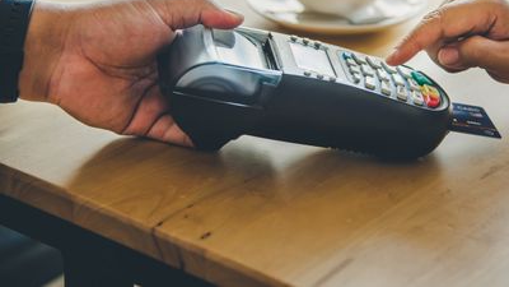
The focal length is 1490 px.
how long the white saucer at [331, 23] in real life

14.0 cm

How far does the credit card terminal at [299, 95] extend at its longest?

19.4 cm

What's the depth of the credit card at [472, 121] in this frame?

105.2 cm

